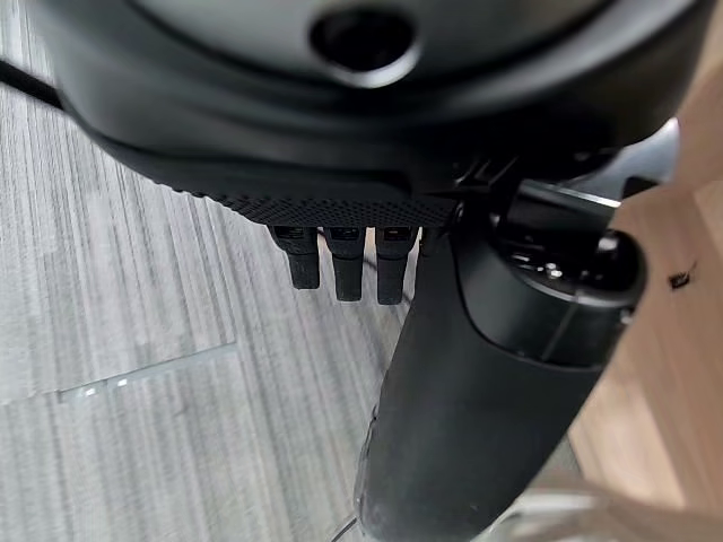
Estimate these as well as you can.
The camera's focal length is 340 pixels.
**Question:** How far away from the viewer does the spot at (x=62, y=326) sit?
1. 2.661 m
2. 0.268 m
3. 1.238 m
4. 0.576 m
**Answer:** 4.

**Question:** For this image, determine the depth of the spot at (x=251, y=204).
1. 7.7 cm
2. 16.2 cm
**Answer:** 1.

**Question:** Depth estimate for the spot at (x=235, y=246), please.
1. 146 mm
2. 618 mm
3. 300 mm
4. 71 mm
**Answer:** 2.

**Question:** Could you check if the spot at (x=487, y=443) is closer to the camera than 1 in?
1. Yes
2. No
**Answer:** 2.

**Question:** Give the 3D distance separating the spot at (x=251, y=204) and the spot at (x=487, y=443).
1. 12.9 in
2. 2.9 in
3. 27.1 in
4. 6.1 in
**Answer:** 2.

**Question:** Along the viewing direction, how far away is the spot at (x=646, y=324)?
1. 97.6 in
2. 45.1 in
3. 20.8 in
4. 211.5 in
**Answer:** 3.

